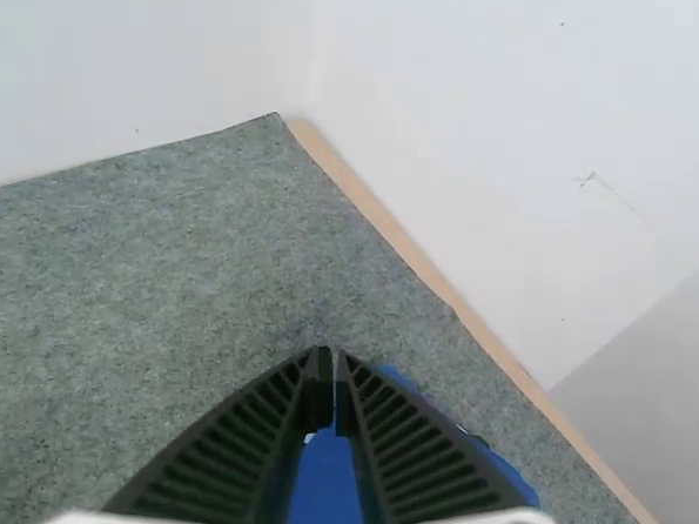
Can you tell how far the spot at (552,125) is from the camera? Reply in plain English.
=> 15.4 inches from the camera.
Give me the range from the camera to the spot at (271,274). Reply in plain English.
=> It's roughly 18.5 inches from the lens.
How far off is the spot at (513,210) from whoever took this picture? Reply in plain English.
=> 17.4 inches, roughly.
